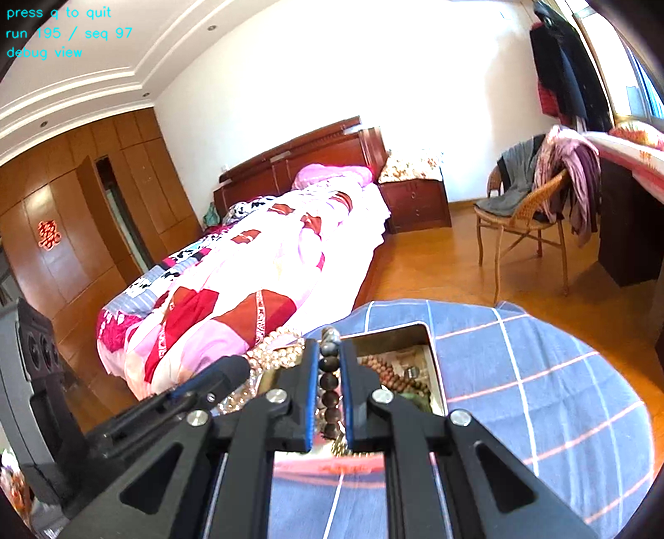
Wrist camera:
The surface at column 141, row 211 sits 2.48 m from the camera.
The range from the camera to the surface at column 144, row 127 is 2.43 m.
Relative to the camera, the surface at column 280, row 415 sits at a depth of 0.07 m.
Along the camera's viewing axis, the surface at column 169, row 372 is 0.57 m out.
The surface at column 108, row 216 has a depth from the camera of 1.90 m.
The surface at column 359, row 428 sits 0.07 m from the camera.
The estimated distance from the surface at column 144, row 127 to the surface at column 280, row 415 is 4.06 m.
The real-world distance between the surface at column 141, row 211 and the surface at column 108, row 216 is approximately 0.59 m.
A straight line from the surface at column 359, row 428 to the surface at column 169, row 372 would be 0.72 m long.
